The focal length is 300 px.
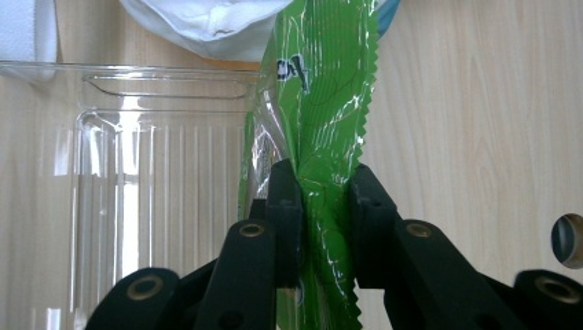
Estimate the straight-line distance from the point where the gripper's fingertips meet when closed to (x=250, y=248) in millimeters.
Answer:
54

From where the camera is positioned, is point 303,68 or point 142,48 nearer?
point 303,68

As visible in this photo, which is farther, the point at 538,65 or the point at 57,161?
the point at 538,65

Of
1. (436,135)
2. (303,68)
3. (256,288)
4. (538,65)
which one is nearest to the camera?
(256,288)

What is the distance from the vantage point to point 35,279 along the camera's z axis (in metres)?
0.195

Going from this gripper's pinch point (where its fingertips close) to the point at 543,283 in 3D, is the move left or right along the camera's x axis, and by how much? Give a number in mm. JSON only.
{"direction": "right", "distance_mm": 39}

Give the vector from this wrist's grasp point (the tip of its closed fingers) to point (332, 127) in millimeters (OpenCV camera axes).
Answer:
(2, -17, -33)

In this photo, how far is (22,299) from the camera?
0.193m

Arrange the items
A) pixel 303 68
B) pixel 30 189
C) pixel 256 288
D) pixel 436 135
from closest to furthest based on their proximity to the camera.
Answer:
pixel 256 288, pixel 303 68, pixel 30 189, pixel 436 135

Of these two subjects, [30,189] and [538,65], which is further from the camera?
[538,65]

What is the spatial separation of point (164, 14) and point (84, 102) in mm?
117

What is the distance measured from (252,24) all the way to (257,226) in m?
0.099

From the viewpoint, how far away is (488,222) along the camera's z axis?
0.840 feet

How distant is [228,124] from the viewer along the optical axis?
0.740 ft

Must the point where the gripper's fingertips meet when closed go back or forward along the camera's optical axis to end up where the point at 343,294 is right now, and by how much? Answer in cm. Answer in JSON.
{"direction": "back", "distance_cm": 4.5}

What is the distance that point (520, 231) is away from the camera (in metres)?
0.261

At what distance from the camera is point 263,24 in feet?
0.442

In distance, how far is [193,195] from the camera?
21.7 centimetres

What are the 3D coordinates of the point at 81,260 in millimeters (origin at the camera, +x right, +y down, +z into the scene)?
(-142, 65, 201)

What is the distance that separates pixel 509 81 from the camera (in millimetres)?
272

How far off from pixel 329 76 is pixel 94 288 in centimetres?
21.5

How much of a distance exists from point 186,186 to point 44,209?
0.306ft

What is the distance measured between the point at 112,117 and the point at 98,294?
0.122m

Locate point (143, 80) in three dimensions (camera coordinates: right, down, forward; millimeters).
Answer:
(-108, -62, 218)

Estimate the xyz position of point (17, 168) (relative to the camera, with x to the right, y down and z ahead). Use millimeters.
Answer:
(-185, 2, 200)

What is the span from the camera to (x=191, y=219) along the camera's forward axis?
0.215 m

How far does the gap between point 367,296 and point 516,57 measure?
256 mm
